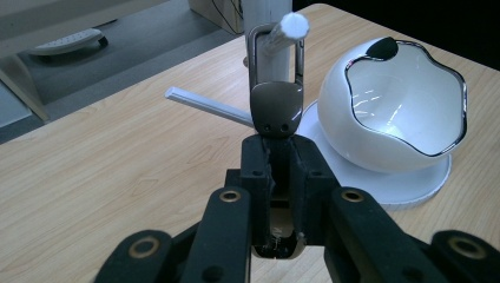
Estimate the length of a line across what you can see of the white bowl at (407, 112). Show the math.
Real size ≈ 13.6 cm
Edges: (352, 163), (430, 57)
Apparent size = √((430 − 352)² + (163 − 57)²) = 132 px
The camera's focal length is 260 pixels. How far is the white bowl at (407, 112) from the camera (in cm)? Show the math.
Depth = focal length × real size ÷ apparent size = 260 × 13.6 ÷ 132 = 26.8 cm
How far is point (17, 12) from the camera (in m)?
0.99
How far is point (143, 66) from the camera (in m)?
1.50
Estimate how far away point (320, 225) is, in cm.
8.1
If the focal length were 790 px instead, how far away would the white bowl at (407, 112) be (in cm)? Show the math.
Depth = focal length × real size ÷ apparent size = 790 × 13.6 ÷ 132 = 81.4 cm
